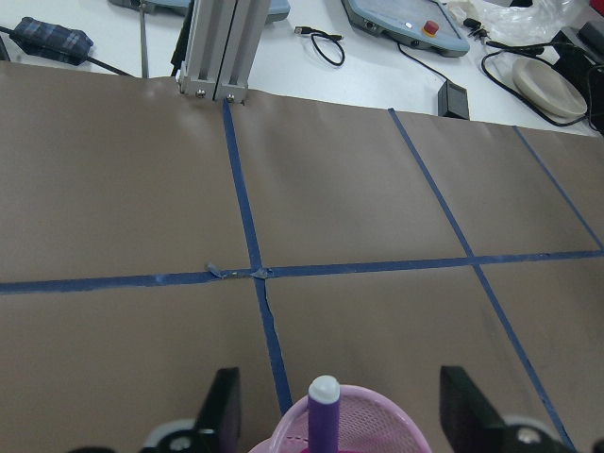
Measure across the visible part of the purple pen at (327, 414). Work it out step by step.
Physical size ≈ 1.4 cm
Edges: (309, 414), (339, 414)
Size in pixels = 339 − 309 = 30 px
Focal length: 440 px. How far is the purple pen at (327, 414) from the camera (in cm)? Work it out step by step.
Distance = focal length × physical size ÷ size in pixels = 440 × 1.4 ÷ 30 = 20.5 cm
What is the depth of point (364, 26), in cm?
87.2
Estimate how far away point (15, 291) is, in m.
0.293
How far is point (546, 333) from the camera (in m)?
0.446
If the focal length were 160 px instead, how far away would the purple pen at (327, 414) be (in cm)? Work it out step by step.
Distance = focal length × physical size ÷ size in pixels = 160 × 1.4 ÷ 30 = 7.5 cm
